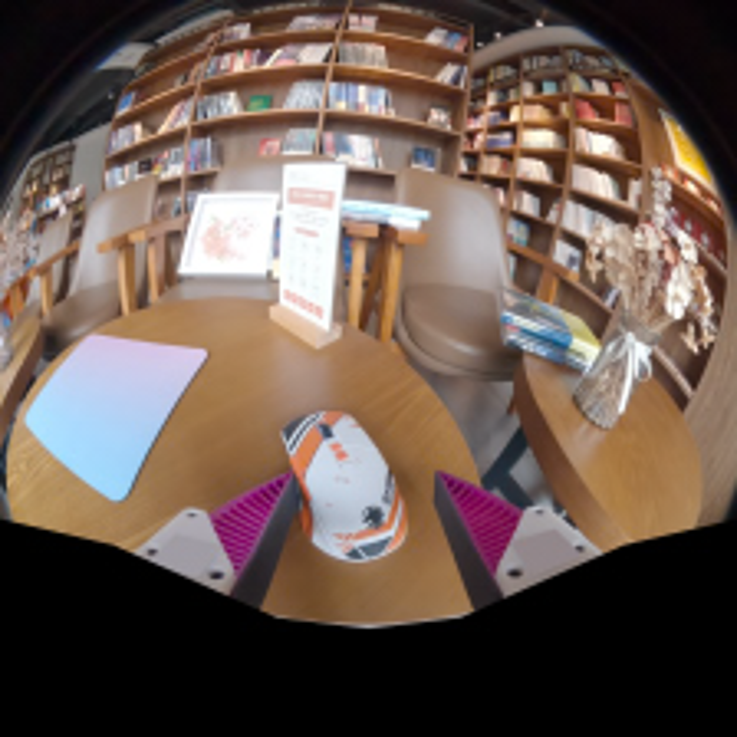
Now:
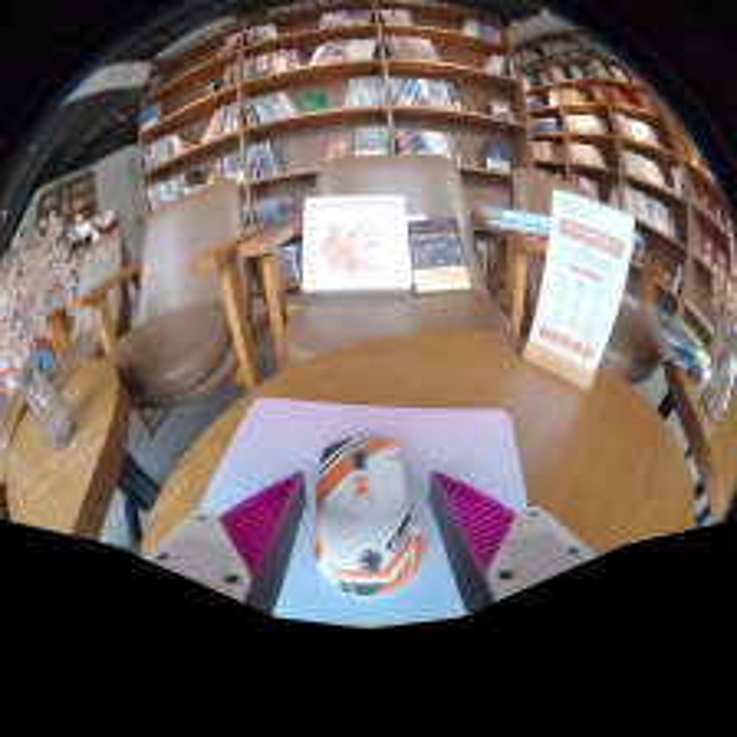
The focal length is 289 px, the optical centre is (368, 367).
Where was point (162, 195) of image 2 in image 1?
[117, 179]
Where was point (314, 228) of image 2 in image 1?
[200, 220]
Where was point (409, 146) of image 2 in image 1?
[333, 148]
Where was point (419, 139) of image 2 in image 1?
[345, 143]
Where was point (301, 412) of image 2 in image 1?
[102, 344]
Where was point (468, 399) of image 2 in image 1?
[192, 343]
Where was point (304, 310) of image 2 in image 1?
[176, 289]
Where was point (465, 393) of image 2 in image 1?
[194, 338]
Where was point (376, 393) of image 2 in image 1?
[143, 335]
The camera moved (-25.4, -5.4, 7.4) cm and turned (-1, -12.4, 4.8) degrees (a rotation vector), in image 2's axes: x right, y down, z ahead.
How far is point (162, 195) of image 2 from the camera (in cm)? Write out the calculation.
In image 1: (117, 179)
Lens distortion: too large to triangulate
Estimated depth ≈ 127.9 cm
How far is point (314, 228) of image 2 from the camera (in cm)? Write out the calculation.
In image 1: (200, 220)
Lens distortion: too large to triangulate
Estimated depth ≈ 72.7 cm
